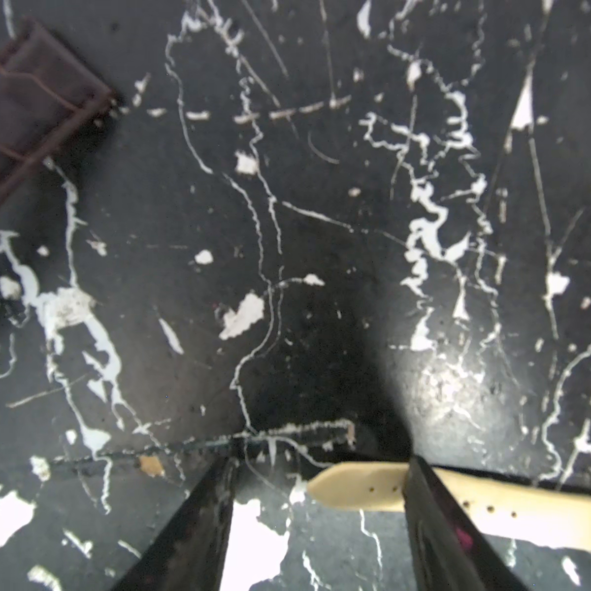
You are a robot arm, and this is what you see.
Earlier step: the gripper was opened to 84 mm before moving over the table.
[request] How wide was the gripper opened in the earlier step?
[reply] The gripper was opened to 84 mm.
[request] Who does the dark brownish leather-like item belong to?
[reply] Can't tell from the photo.
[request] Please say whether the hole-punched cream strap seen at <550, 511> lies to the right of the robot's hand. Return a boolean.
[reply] true
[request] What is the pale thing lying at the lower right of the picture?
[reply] A cream strap with holes.
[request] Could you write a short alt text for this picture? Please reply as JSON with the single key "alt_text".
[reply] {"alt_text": "Two black gripper fingers above a black surface with white veins, near a cream strap with holes"}
